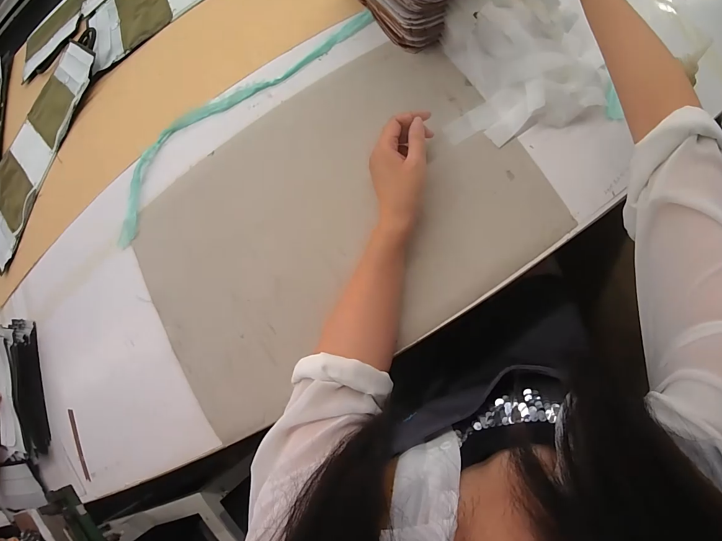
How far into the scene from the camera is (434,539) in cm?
17.6

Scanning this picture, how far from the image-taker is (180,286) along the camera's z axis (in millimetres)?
491

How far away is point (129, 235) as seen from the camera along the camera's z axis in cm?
50.7

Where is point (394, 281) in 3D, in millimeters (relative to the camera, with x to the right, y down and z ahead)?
(36, 12, 415)

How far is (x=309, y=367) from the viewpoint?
379 millimetres

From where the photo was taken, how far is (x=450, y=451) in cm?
27.3

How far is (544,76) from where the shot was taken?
16.10 inches

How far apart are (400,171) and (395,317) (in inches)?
6.27

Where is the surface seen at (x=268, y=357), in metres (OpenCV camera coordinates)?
(-0.116, 0.110, 0.463)

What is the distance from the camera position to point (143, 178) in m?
0.514

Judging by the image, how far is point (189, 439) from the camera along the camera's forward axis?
18.05 inches

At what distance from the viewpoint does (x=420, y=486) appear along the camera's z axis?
0.808 ft

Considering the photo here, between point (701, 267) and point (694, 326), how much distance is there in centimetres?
4.0

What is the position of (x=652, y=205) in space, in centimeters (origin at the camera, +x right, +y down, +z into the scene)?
(22.3, -4.5, 22.7)

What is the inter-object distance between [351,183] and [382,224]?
9.4 centimetres
